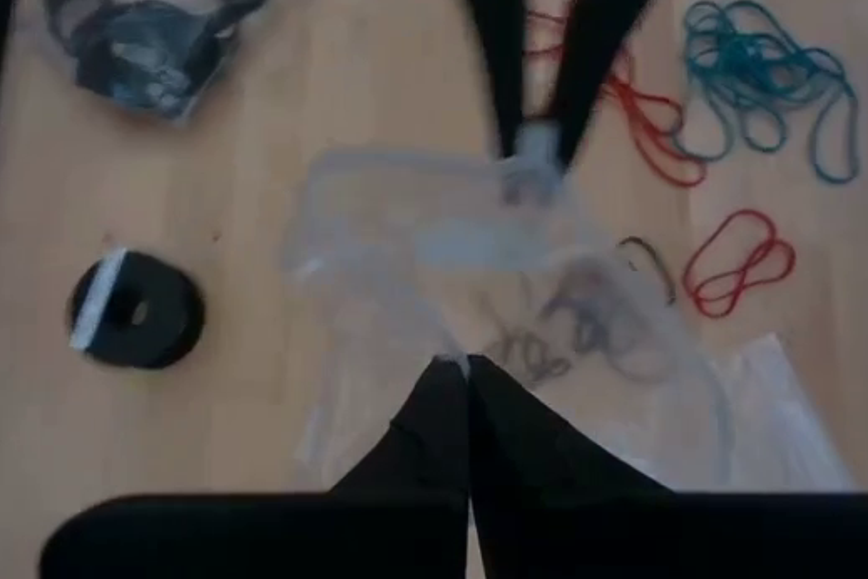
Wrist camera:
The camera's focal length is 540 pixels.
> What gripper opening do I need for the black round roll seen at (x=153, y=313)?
My estimate is 7.3 cm.
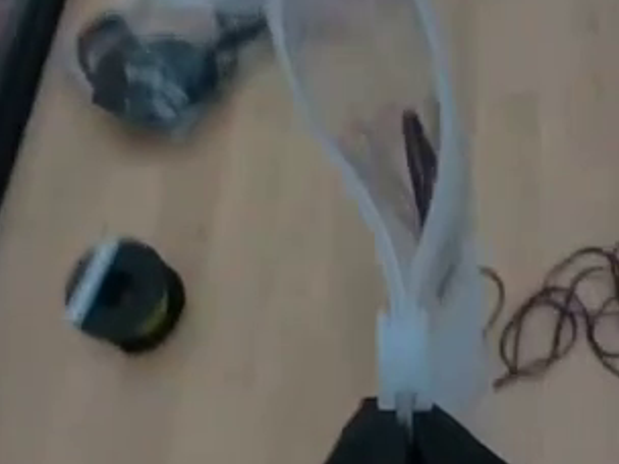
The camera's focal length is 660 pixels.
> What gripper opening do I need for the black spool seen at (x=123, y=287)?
My estimate is 7.2 cm.
